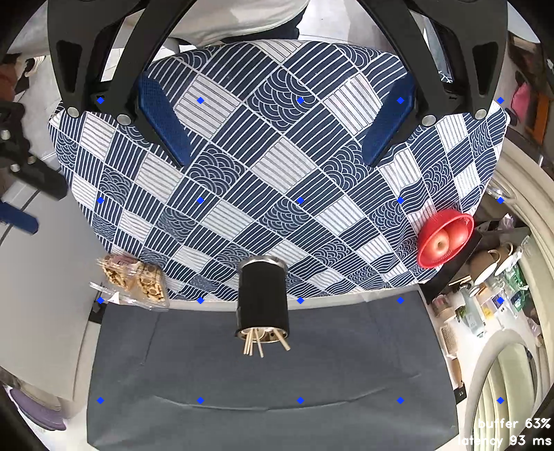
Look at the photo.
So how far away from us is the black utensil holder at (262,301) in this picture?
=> 0.379 m from the camera.
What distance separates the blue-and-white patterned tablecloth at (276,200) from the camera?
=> Close to 0.358 m.
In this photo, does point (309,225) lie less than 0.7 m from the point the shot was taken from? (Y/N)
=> Y
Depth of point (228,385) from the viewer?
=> Around 0.435 m.
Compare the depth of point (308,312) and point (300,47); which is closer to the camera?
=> Looks like point (300,47).
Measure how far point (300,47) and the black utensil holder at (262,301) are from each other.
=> 0.409 m
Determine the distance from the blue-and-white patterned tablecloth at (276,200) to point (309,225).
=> My estimate is 0.086 m.
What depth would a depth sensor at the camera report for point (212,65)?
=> 0.207 m.
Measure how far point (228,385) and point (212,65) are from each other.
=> Roughly 0.662 m in a straight line.
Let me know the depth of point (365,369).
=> It's about 0.462 m away.
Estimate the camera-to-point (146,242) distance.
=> Somewhere near 0.408 m.
